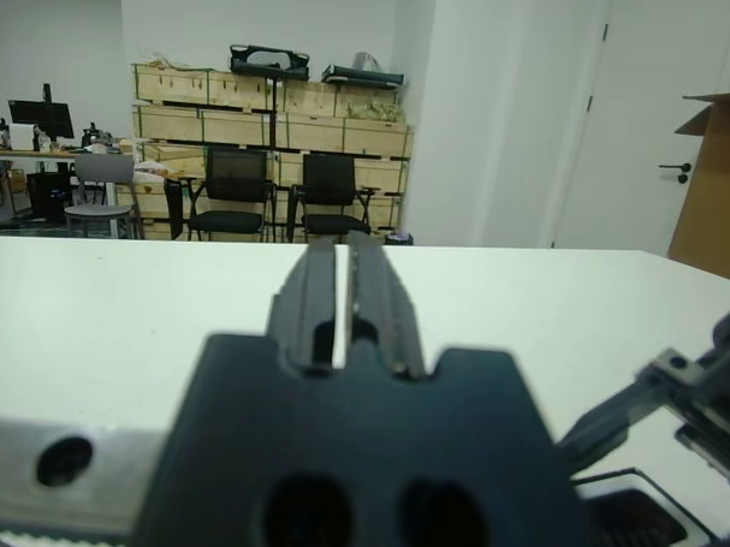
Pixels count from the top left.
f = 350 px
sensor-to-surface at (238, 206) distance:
2.58 m.
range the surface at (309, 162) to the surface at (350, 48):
1.15 m.
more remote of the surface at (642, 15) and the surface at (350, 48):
The surface at (350, 48).
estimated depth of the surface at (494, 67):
2.50 m.
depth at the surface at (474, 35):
2.43 m.
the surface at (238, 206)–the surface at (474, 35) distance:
1.99 m.
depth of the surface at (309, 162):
2.55 m.
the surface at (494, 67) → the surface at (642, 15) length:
0.83 m.
